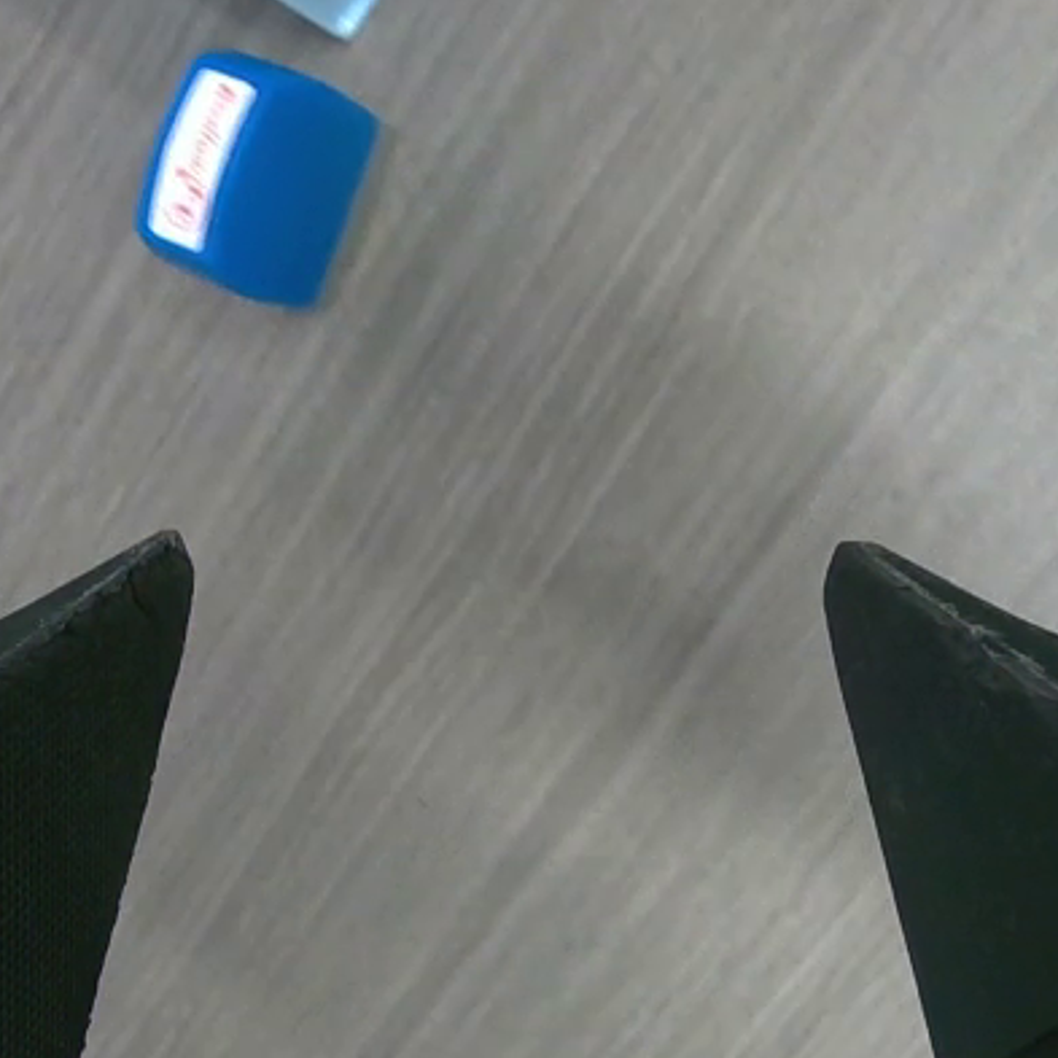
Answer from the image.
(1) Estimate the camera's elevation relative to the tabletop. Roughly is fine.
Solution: ~21cm
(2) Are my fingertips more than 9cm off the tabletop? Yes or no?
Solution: no
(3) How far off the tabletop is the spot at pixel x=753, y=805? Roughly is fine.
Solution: ~0cm
